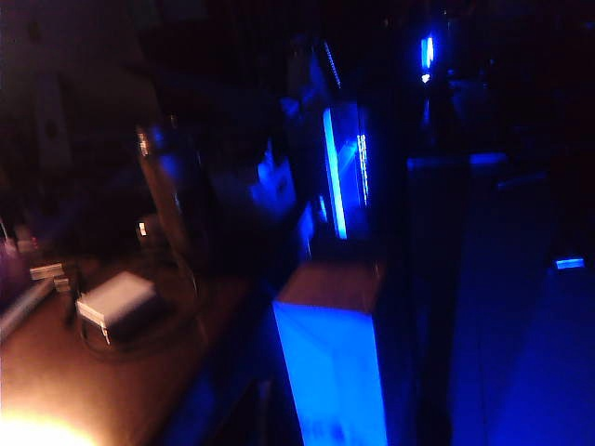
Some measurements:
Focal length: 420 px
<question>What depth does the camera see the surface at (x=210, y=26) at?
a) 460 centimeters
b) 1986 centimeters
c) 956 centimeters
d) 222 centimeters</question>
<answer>d</answer>
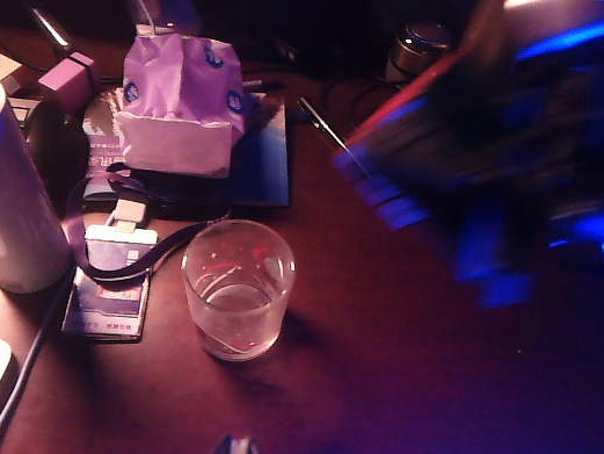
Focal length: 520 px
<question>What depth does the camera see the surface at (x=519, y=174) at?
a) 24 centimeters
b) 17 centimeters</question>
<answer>a</answer>
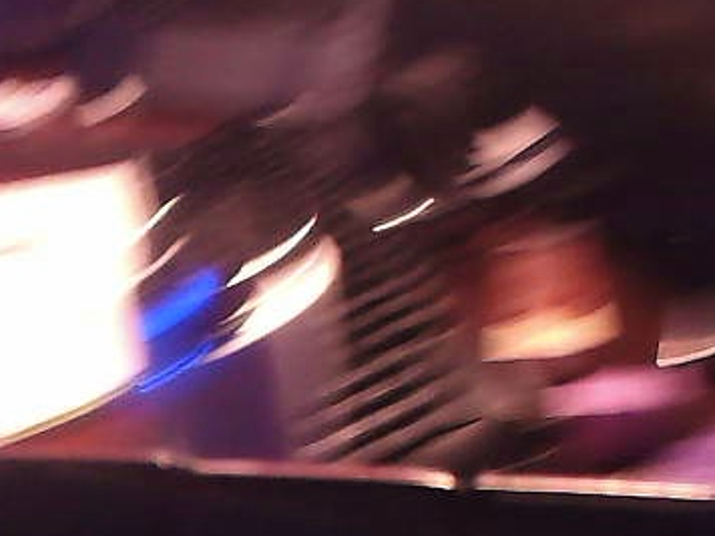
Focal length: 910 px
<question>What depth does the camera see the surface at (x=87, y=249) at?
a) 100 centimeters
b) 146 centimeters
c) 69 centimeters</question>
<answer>c</answer>
